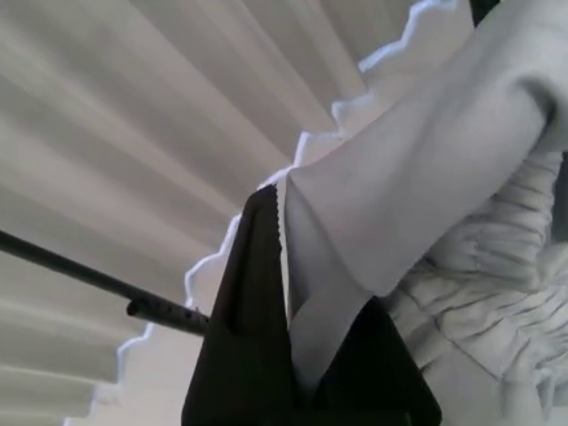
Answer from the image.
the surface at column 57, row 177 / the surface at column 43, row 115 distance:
0.17 metres
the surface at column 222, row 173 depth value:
1.39 metres
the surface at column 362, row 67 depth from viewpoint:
1.55 metres
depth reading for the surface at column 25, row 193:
1.04 metres
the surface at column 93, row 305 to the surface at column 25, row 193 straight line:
0.48 metres
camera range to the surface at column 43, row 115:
0.96 metres
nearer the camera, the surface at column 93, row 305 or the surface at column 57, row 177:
The surface at column 57, row 177
